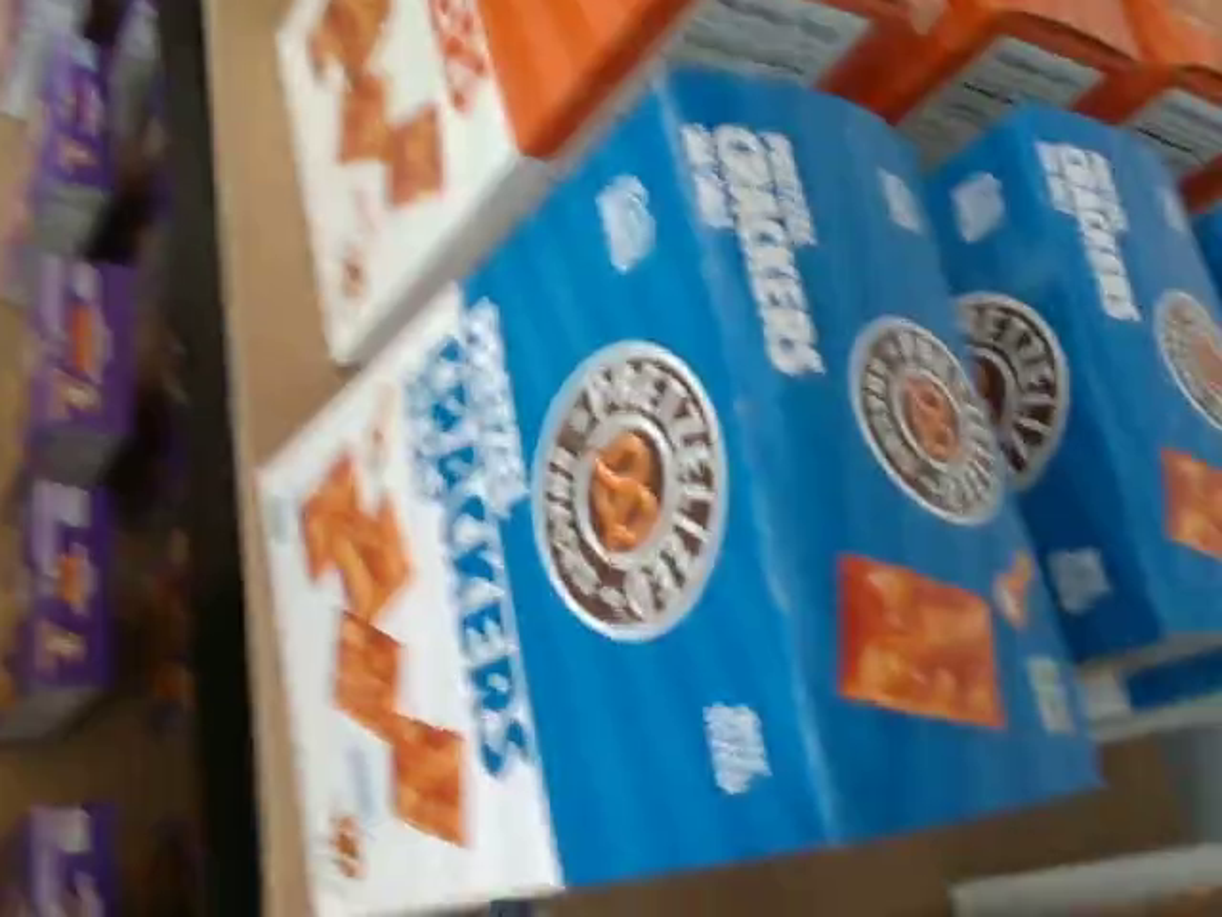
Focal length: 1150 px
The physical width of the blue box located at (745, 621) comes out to 137mm.
